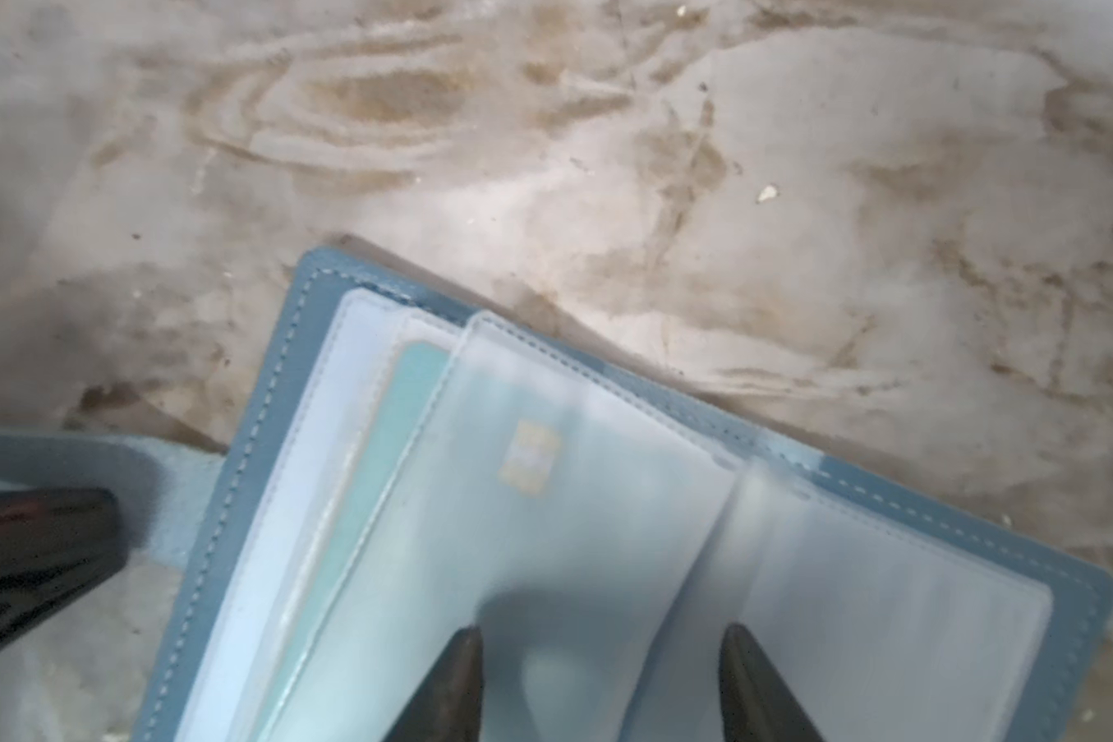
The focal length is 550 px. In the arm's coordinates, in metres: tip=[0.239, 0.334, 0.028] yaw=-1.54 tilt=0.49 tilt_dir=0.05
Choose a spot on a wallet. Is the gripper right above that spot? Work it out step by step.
Wallet: at (464, 476)
Spot straight below the gripper: (597, 648)
Gap right in the picture: about -0.023 m
Gap up in the picture: about 0.029 m
Picture right, in the arm's axes = (cos(yaw), sin(yaw)) = (cos(-1.54), sin(-1.54)) = (0.031, -1.000)
Picture up, in the arm's axes = (-sin(yaw), cos(yaw)) = (1.000, 0.031)
Move = gap right * picture right + gap up * picture up = -0.023 * (0.031, -1.000) + 0.029 * (1.000, 0.031) = (0.028, 0.024) m
Goal = tip + move = (0.239, 0.334) + (0.028, 0.024) = (0.267, 0.358) m
Length of the move = sqrt(0.028^2 + 0.024^2) = 0.037 m
Lined up (within 0.02 m)? 0.037 >= 0.02, so no
